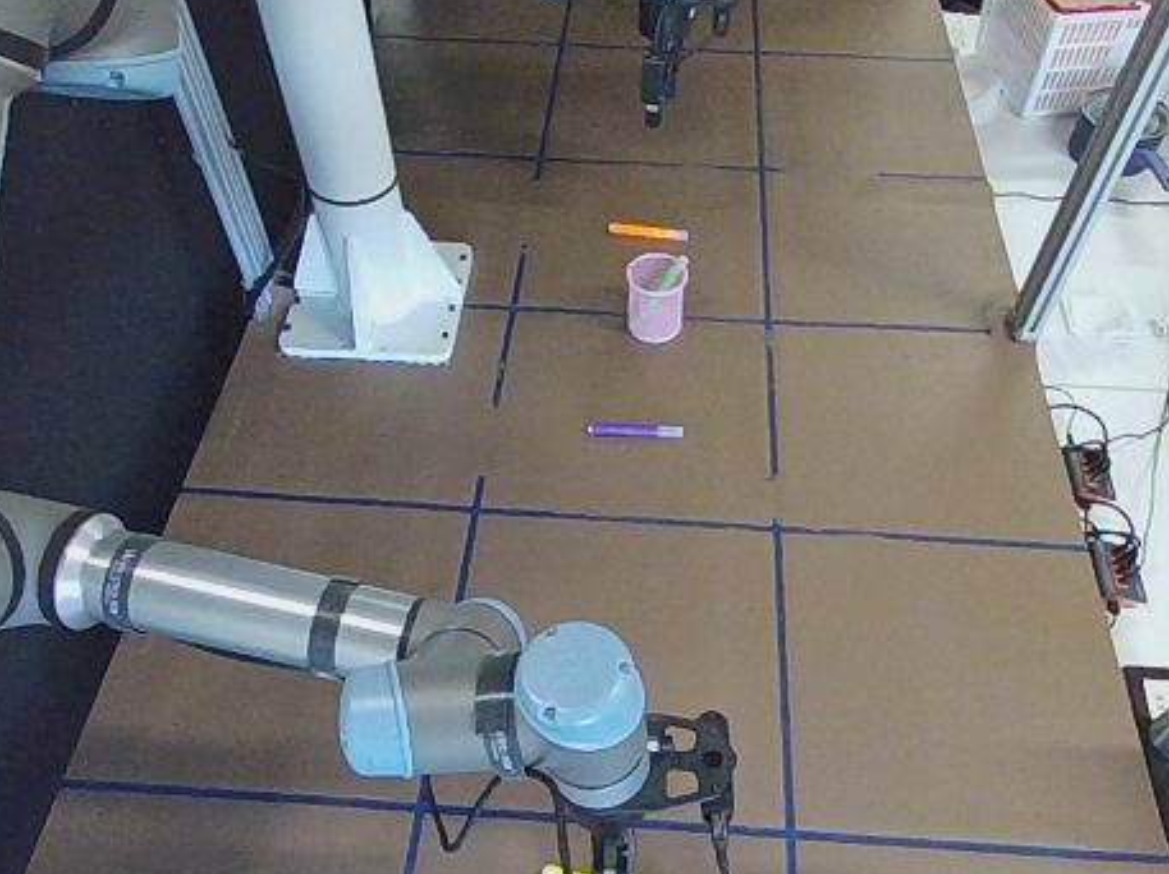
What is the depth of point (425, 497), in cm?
126.7
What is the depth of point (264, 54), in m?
1.16
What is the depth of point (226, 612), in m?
0.72
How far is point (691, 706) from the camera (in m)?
1.09
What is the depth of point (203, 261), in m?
1.48
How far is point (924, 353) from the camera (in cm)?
143.1
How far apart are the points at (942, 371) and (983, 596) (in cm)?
39.4
